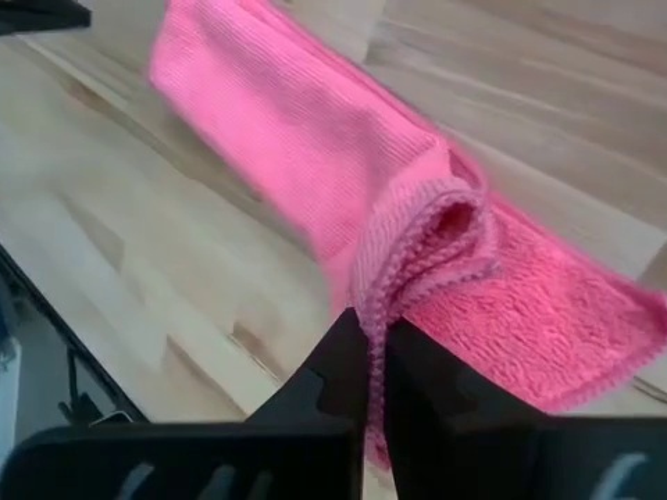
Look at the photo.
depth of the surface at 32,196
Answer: Approximately 43 cm.
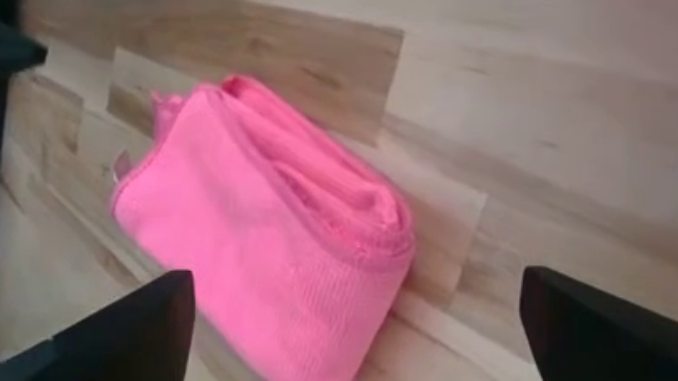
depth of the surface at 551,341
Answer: Approximately 10 cm.
